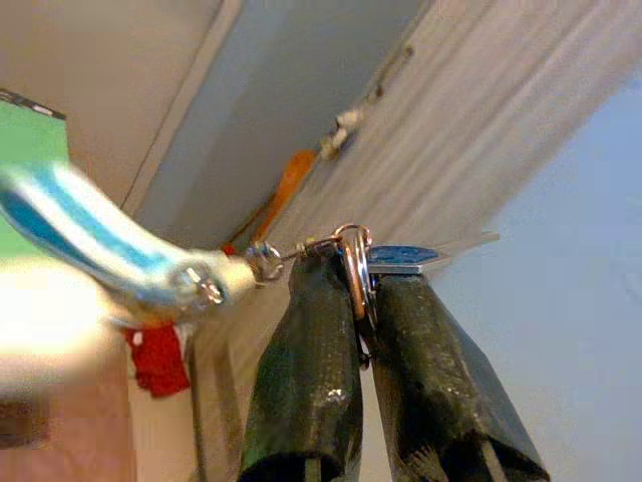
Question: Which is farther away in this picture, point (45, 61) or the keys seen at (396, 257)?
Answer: point (45, 61)

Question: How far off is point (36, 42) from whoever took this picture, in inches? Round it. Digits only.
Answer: 35

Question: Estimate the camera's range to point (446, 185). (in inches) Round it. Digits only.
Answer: 23

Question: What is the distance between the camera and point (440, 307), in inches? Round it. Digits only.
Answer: 3

